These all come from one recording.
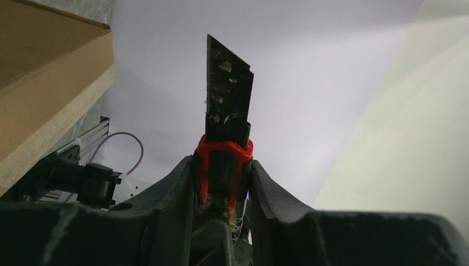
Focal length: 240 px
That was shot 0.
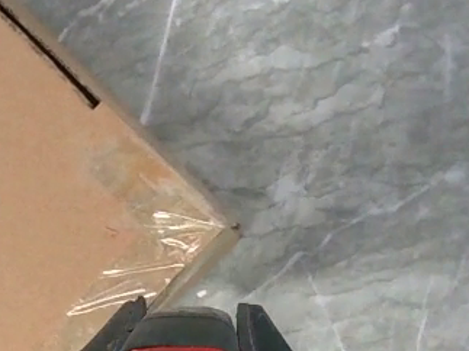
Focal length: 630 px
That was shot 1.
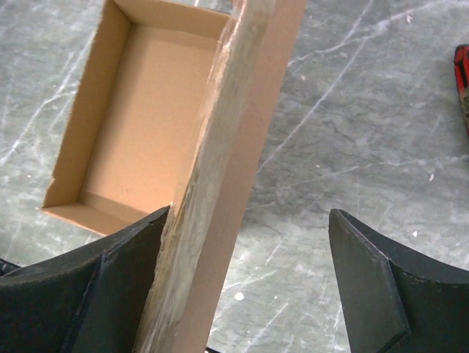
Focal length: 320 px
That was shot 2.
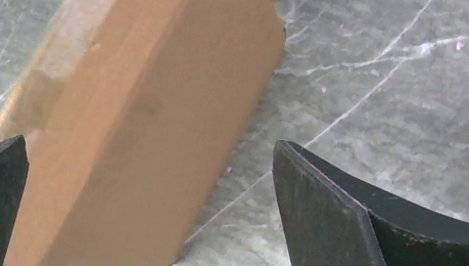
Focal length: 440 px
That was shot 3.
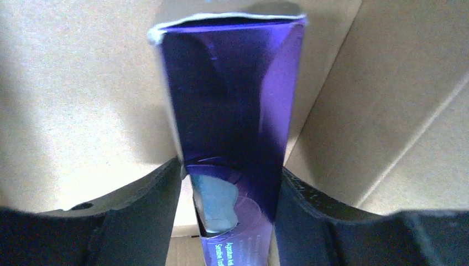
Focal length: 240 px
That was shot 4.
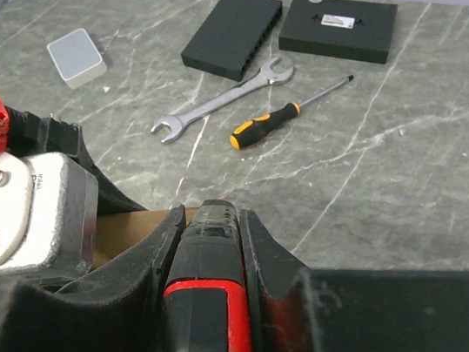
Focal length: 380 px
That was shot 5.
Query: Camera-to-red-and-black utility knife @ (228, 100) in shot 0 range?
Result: ~10.2 cm
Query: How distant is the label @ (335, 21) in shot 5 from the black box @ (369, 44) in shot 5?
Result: ~6.6 cm
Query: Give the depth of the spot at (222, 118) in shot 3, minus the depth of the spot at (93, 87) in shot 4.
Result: 29.8 cm
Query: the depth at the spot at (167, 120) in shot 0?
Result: ~79.4 cm
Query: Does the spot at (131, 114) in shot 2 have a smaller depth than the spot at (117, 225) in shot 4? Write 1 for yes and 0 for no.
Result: 0
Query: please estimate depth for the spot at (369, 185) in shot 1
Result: ~27.1 cm
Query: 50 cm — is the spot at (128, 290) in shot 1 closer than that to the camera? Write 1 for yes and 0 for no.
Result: 1
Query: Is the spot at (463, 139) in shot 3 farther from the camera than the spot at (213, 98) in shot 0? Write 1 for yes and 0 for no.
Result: 1
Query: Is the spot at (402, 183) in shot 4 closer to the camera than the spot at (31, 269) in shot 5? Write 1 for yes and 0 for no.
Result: 1
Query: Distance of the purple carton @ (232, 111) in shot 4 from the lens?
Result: ~9.8 cm
